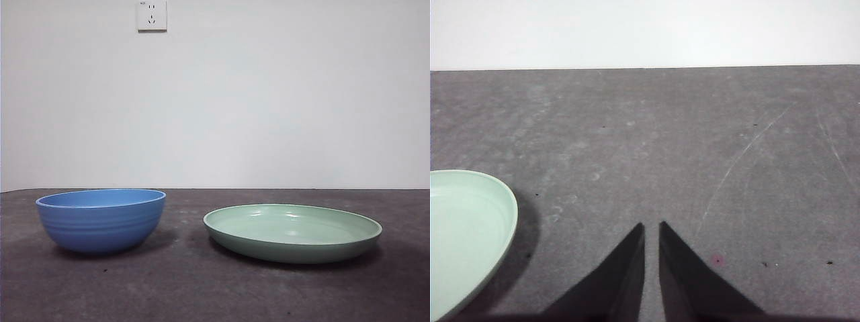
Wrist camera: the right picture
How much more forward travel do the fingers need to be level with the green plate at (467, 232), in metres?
About 0.138 m along the axis.
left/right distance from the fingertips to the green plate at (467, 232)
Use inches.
6.8 in left.
